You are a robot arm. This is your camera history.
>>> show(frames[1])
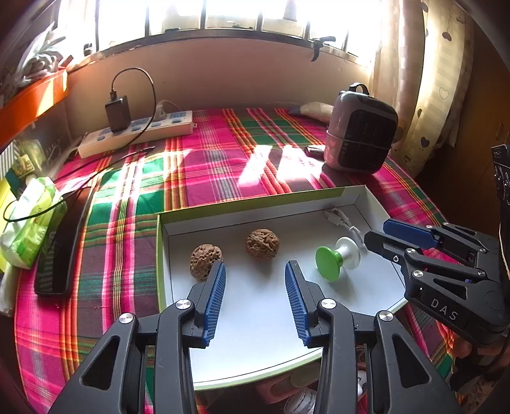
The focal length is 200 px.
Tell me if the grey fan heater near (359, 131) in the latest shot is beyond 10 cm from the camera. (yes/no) yes
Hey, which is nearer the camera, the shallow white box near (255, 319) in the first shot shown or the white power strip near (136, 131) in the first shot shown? the shallow white box
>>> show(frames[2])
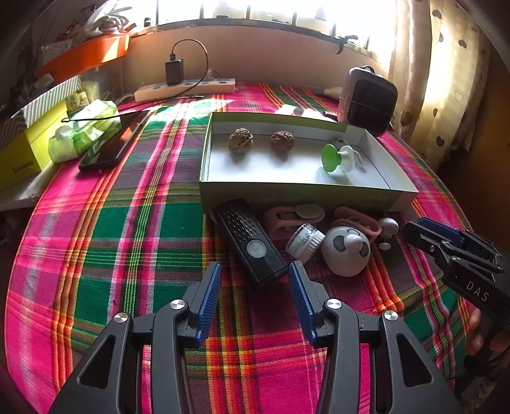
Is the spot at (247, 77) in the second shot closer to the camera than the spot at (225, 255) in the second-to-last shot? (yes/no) no
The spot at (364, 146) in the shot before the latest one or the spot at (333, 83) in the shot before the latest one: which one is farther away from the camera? the spot at (333, 83) in the shot before the latest one
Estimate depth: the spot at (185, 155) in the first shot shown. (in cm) 28.1 cm
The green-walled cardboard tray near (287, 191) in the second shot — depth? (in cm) 15.3 cm
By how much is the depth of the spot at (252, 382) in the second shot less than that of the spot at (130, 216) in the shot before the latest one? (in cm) 10.9 cm
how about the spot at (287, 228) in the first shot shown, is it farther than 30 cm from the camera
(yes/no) no
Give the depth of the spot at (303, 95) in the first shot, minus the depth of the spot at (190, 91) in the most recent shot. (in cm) 10.8 cm
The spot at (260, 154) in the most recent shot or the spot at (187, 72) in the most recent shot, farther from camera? the spot at (187, 72) in the most recent shot
